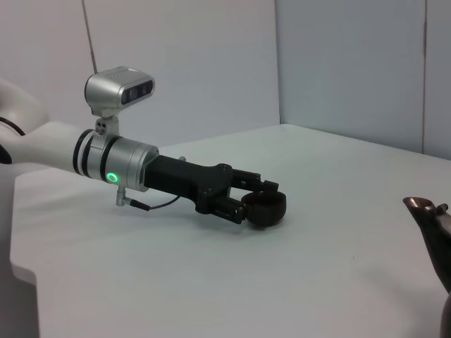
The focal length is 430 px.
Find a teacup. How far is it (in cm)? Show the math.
Position in the image: (267, 210)
Edges: (245, 211), (285, 207)
Size in pixels = √((285 − 245)² + (211 − 207)²) = 40 px
Real size ≈ 4.5 cm
Distance from the camera = focal length × real size ÷ size in pixels = 430 × 4.5 ÷ 40 = 48.4 cm
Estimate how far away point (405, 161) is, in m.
0.658
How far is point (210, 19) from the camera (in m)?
0.873
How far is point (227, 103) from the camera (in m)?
0.936
